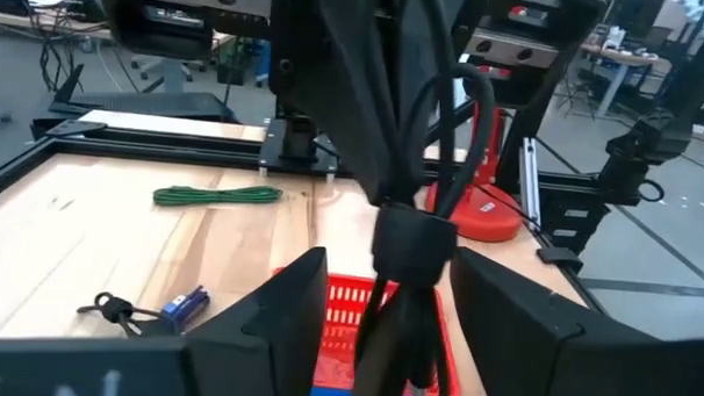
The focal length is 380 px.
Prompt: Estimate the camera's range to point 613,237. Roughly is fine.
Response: Roughly 88 in from the viewpoint.

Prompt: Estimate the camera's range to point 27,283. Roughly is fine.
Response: Roughly 14 in from the viewpoint.

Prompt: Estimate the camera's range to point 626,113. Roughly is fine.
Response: Roughly 157 in from the viewpoint.

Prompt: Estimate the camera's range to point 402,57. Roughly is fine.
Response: Roughly 4 in from the viewpoint.

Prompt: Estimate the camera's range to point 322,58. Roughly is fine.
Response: Roughly 5 in from the viewpoint.

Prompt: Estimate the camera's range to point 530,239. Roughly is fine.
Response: Roughly 22 in from the viewpoint.

